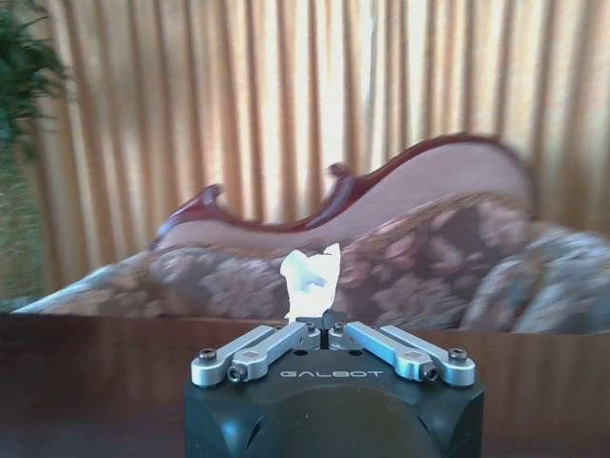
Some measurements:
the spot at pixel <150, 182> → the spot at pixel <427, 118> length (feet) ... 6
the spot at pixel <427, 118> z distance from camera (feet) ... 7
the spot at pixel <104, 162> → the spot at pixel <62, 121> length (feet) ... 1
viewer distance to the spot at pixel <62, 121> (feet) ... 7
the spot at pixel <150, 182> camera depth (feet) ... 8
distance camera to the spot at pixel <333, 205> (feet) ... 5
